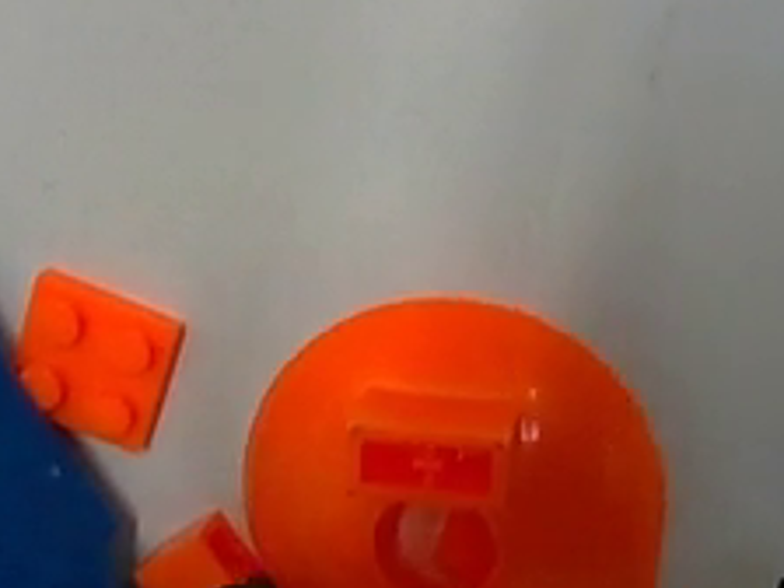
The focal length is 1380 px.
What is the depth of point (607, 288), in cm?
14.4
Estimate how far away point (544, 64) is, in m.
0.136
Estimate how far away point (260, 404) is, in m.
0.152
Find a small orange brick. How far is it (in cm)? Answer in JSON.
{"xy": [99, 355], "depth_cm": 14.9}
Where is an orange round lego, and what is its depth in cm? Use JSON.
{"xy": [449, 463], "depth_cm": 13.7}
